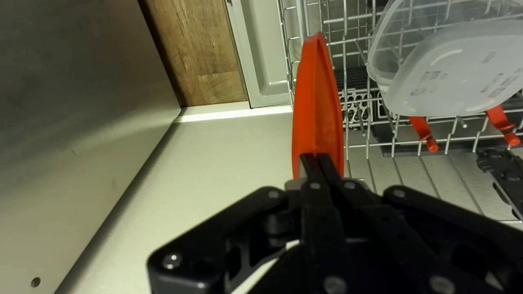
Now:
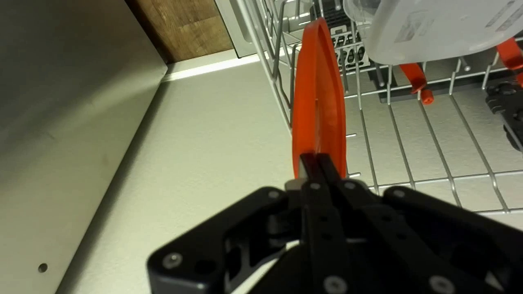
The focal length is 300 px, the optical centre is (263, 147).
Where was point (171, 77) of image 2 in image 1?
[182, 119]
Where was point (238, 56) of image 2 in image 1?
[251, 107]
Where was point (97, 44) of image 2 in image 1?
[126, 78]
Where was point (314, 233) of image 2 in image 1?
on the gripper
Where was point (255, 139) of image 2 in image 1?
[261, 181]
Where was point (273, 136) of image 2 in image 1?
[278, 180]
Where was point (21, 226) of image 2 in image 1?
[27, 233]
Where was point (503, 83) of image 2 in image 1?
[490, 149]
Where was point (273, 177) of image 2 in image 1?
hidden
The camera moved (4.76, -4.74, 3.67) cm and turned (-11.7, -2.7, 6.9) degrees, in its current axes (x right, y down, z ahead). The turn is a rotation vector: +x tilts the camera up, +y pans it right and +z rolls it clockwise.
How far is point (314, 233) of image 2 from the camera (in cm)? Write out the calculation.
Match in image 1: it moves with the camera, so can't triangulate
Estimated depth ≈ 9.0 cm
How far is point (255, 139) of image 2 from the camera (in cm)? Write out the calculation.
Match in image 1: (261, 181)
Lens distortion: small
With the camera's turn undone = (261, 181) rotated by (11.7, 2.7, -6.9) degrees = (276, 119)
Parallax in x = 276 - 255 = 21 px
Pixels from centre = 276 - 263 = 13 px
Depth = (focal length × move right - pixels from centre × move ahead) / parallax = (300 × 4.76 - 13 × 3.67) / 21 = (1428 - 47.71) / 21 = 1380.29 / 21 = 65.7 cm
